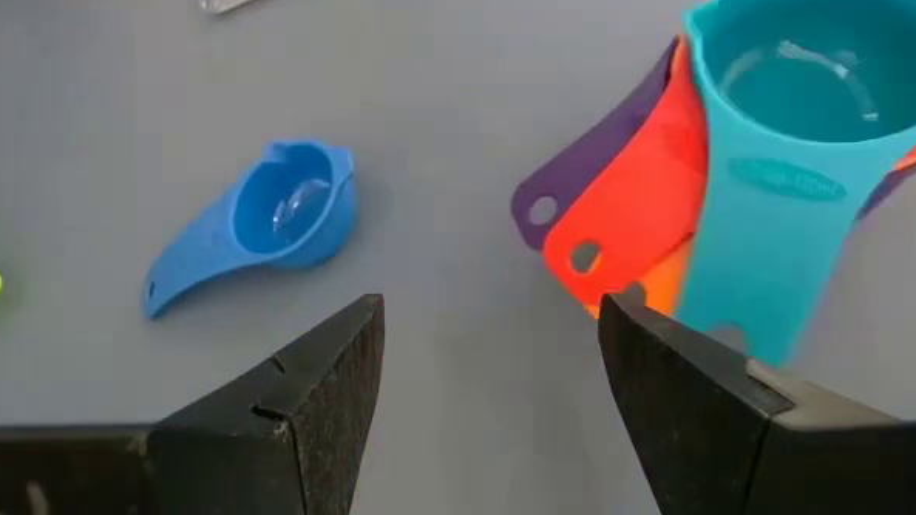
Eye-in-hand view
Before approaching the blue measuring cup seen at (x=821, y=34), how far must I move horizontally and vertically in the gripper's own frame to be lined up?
11.3 centimetres to the right, then 6.2 centimetres up.
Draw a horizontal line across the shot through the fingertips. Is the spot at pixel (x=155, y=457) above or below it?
Below.
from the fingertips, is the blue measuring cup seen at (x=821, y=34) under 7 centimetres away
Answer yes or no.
No.
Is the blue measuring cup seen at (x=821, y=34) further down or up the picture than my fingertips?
Up.
